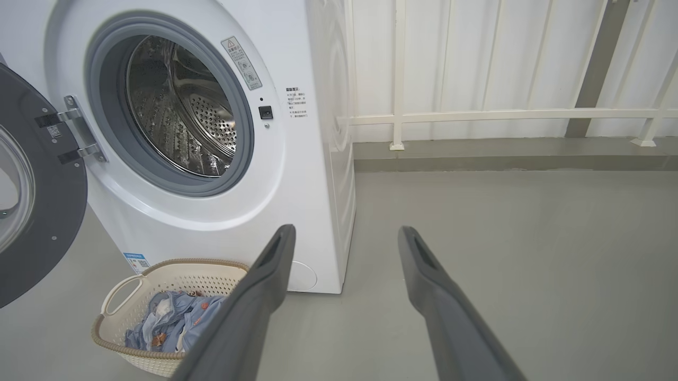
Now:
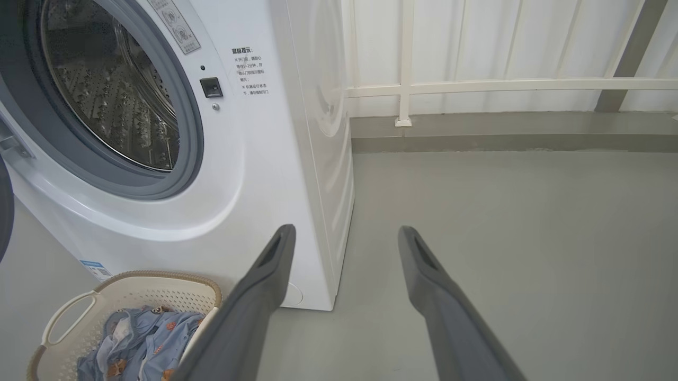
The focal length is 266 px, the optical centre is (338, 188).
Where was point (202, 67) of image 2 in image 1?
[261, 99]
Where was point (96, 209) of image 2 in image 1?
[151, 205]
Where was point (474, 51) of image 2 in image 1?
[457, 86]
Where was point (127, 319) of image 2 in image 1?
[168, 299]
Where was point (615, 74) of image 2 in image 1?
[576, 105]
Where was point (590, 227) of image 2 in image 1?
[555, 231]
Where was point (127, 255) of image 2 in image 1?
[170, 246]
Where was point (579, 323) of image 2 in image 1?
[543, 303]
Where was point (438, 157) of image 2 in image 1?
[428, 176]
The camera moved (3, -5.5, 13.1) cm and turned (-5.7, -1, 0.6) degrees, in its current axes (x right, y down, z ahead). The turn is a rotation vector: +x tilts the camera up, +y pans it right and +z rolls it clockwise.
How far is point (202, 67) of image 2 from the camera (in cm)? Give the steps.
Same point in image 1: (261, 99)
Lens distortion: small
Without the rotation = (261, 99) rotated by (5.7, 1, -0.6) degrees = (262, 70)
Shift in x = 262 − 202 = 60 px
Pixels from centre = 262 − 338 = -76 px
Depth = (focal length × move right − pixels from centre × move ahead) / shift = (266 × 3 − (-76) × 13.1) / 60 = (798 − (-995.6)) / 60 = 1793.6 / 60 = 29.9 cm
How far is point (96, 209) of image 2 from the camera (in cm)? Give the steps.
Same point in image 1: (151, 205)
Lens distortion: too large to triangulate
Depth by eye ≈ 47.1 cm
